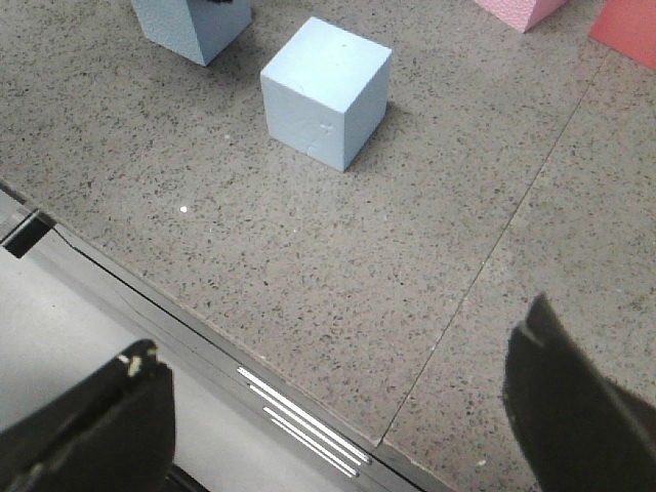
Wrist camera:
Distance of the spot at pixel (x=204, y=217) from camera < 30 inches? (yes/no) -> yes
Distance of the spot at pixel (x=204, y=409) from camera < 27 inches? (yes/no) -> no
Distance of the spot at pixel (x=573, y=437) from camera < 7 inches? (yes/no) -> yes
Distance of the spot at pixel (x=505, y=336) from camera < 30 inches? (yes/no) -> yes
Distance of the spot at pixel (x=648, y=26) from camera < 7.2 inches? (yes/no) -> no
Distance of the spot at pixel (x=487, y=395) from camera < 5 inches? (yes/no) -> no
